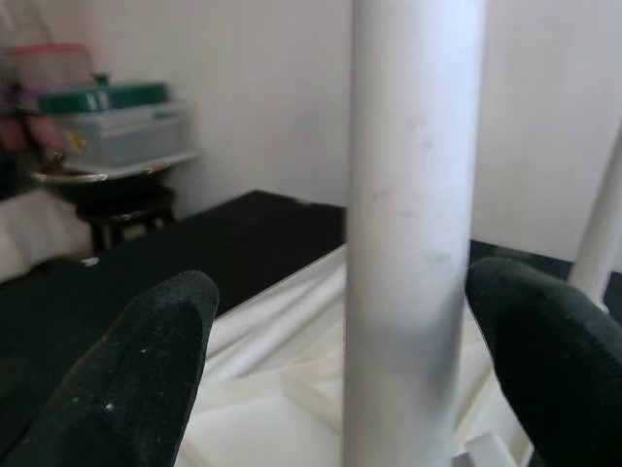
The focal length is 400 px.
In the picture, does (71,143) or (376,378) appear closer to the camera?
(376,378)

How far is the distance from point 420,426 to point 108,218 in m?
0.960

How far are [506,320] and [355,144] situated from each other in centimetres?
4.9

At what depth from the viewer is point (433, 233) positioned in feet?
0.288

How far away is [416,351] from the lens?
0.299 feet

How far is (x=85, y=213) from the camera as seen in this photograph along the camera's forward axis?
92.3 cm

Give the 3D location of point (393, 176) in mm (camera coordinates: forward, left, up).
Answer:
(87, -17, 13)

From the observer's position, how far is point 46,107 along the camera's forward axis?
865 millimetres

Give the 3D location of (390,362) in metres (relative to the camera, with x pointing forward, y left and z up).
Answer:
(0.093, -0.018, -0.030)

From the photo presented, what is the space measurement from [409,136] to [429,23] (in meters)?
0.022

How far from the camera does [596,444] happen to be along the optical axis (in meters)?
0.060

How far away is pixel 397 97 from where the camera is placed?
8.3 centimetres

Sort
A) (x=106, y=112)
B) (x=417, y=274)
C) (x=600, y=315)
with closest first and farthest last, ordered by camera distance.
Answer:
(x=600, y=315)
(x=417, y=274)
(x=106, y=112)

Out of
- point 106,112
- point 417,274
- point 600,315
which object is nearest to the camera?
point 600,315

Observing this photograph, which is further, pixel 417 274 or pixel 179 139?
pixel 179 139

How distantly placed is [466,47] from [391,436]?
8.9cm

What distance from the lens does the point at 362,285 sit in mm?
94

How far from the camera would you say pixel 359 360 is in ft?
0.317

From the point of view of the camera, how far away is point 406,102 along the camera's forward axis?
0.271 ft

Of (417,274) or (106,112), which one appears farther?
(106,112)

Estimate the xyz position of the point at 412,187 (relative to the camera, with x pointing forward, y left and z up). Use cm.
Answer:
(8.6, -2.1, 1.0)

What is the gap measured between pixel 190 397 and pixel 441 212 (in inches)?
2.62
